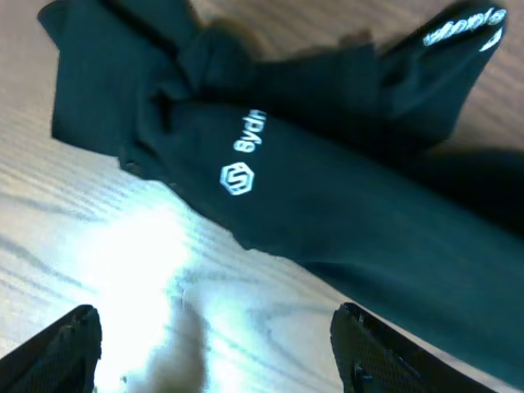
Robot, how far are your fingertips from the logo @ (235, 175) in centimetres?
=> 16.7cm.
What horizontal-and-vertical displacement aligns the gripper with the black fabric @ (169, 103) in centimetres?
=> Left 3.7cm / up 1.6cm.
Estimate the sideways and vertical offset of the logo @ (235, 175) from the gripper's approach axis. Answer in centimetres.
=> Right 1.3cm / down 2.6cm.
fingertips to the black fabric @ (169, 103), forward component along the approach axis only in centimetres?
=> 21.0cm.
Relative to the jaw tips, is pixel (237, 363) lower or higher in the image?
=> Lower.
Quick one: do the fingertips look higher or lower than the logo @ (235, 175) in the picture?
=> Lower.
